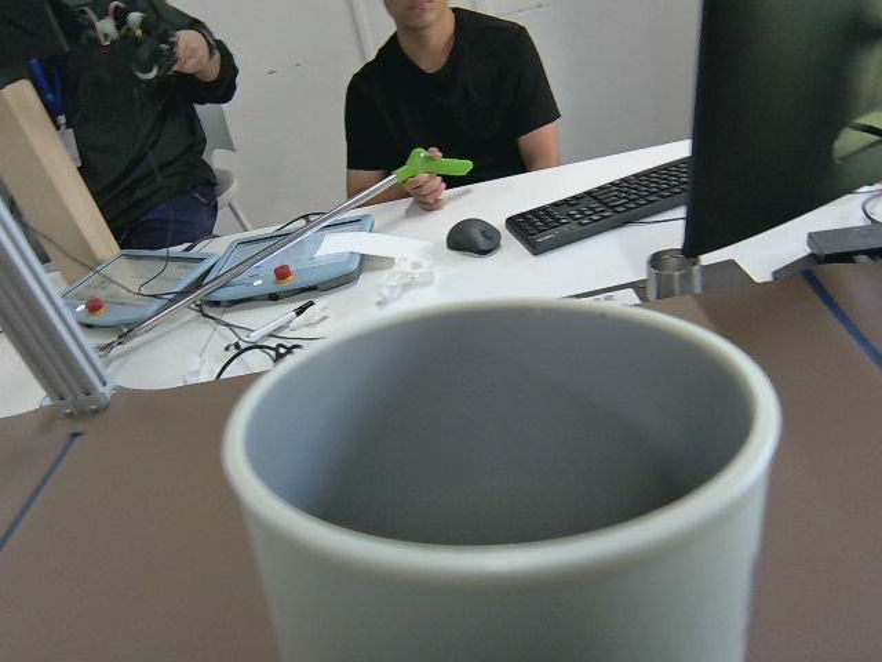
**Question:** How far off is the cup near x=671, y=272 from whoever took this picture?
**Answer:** about 69.0 centimeters

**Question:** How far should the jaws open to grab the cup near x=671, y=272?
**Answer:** about 5.8 centimeters

